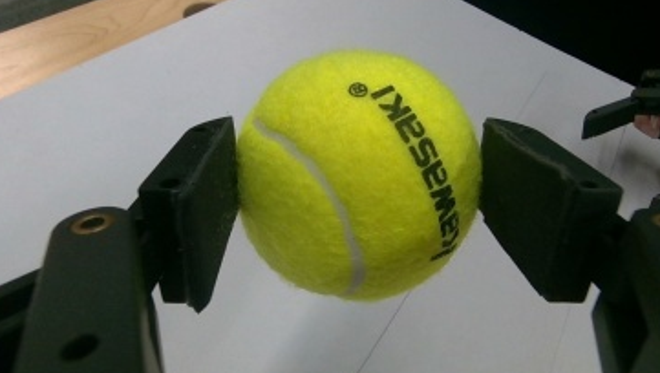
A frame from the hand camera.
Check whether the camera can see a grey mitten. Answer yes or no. no
What's the range from the camera to the yellow tennis ball @ (359, 174)? about 8.1 centimeters
What is the distance between the camera and the surface at (525, 311)? about 25.3 centimeters
